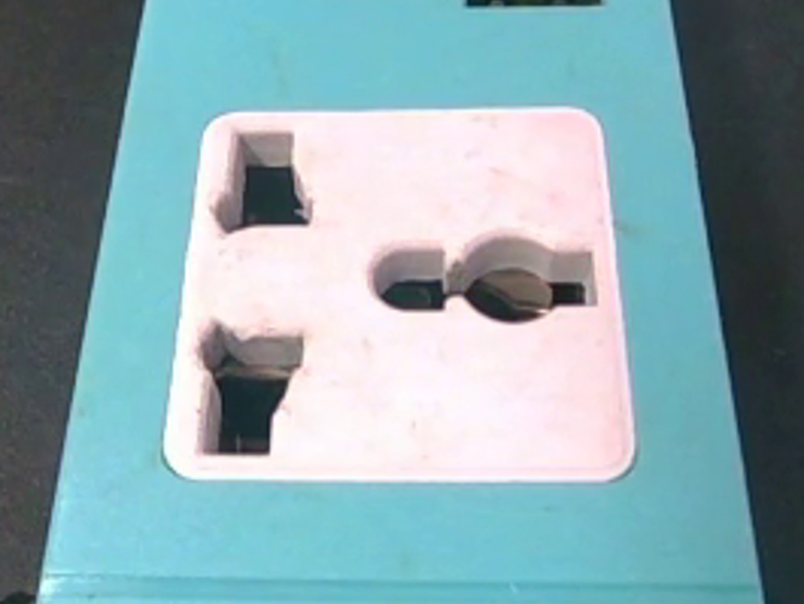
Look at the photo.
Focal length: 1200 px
the socket at pixel x=417, y=329 grasp width (centimetres)	3
